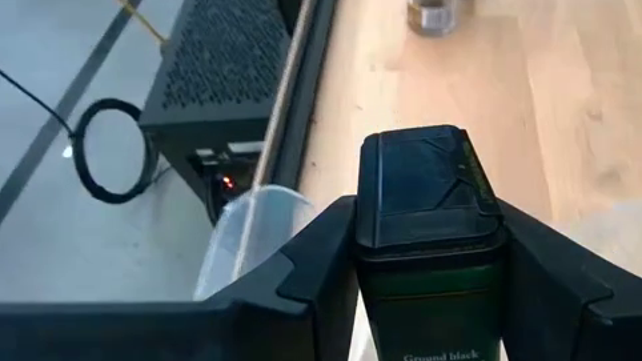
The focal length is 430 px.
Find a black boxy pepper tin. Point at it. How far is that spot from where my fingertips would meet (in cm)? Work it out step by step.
Where the fingertips would meet: at (421, 221), depth ≈ 11.0 cm
Black boxy pepper tin: at (429, 228), depth ≈ 8.4 cm
Ahead = object depth − fingertip depth = 8.4 − 11.0 = -2.6 cm
Right of the fingertips ≈ -0.1 cm
Down from the fingertips ≈ -0.3 cm
Total distance = √(ahead² + right² + down²) = √((-2.6)² + (-0.1)² + (-0.3)²) = 2.6 cm
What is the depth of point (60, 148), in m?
1.373
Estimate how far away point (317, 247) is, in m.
0.075
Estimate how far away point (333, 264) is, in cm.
6.9
